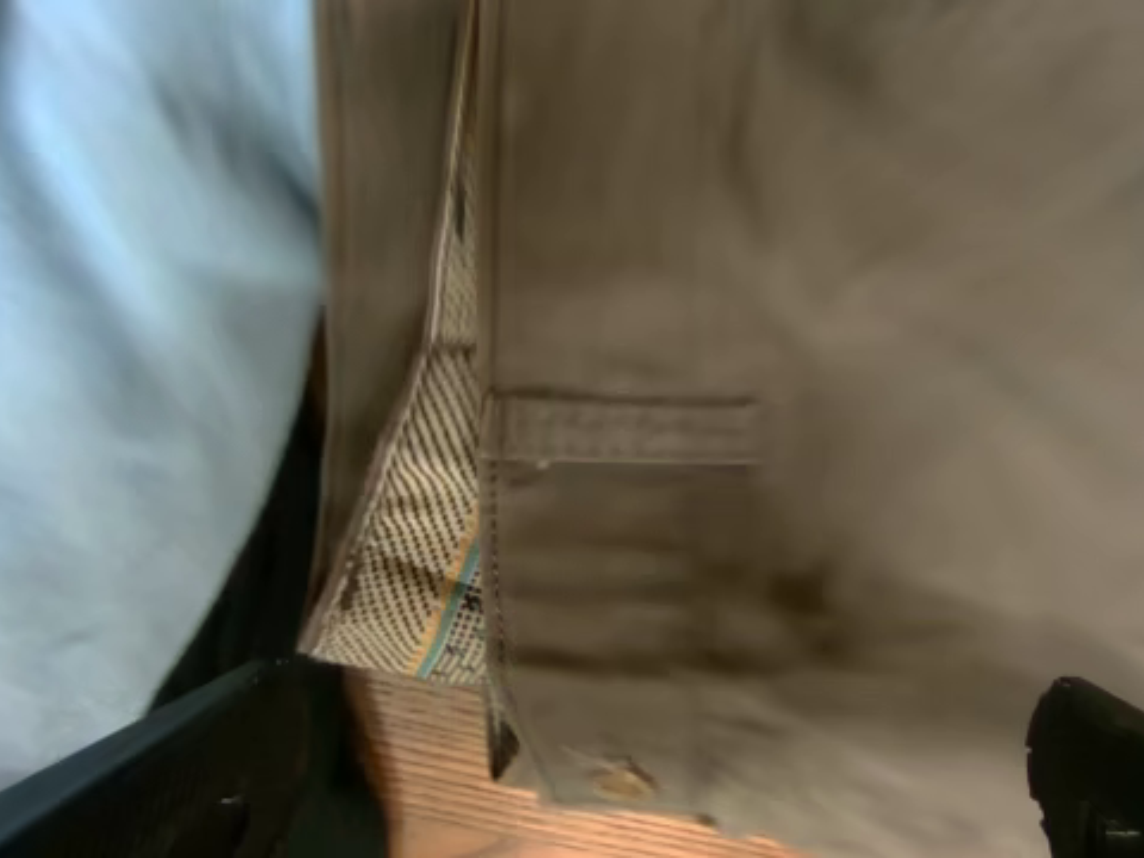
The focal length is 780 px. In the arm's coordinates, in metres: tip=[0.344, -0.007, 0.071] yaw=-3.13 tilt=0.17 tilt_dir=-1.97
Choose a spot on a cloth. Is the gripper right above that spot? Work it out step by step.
Cloth: at (115, 213)
Where the gripper would land: (645, 483)
Offset right in the picture ≈ -0.089 m
Offset up in the picture ≈ 0.057 m
Picture right, in the arm's axes = (cos(yaw), sin(yaw)) = (cos(-3.13), sin(-3.13)) = (-1.000, -0.012)
Picture up, in the arm's axes = (-sin(yaw), cos(yaw)) = (0.012, -1.000)
Move = offset right * picture right + offset up * picture up = -0.089 * (-1.000, -0.012) + 0.057 * (0.012, -1.000) = (0.090, -0.056) m
Target = tip + move = (0.344, -0.007) + (0.090, -0.056) = (0.434, -0.063) m
Length of the move = sqrt(0.090^2 + (-0.056)^2) = 0.106 m
Lined up (within 0.02 m)? 0.106 >= 0.02, so no
